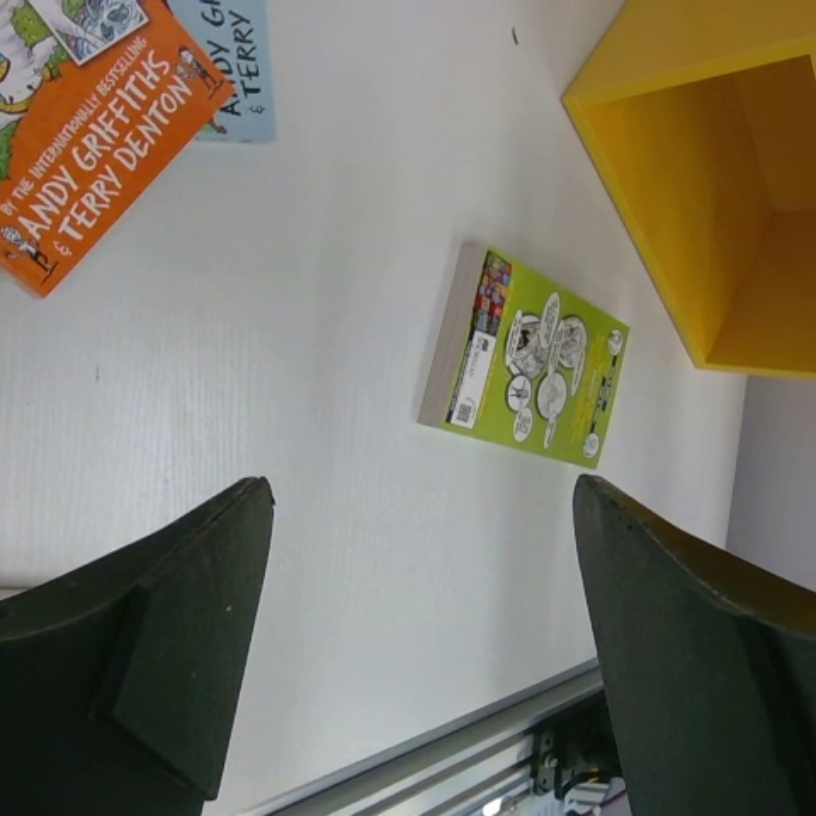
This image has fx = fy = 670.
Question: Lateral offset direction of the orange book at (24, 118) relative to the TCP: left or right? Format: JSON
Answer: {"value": "left"}

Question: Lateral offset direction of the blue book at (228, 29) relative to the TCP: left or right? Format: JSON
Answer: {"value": "left"}

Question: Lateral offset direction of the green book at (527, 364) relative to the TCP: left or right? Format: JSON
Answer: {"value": "right"}

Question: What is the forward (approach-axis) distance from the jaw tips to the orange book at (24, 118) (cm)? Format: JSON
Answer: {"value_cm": 16.8}

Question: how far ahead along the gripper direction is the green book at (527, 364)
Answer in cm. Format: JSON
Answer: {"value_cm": 26.6}

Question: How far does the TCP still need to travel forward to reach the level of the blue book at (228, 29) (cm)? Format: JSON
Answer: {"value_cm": 27.1}

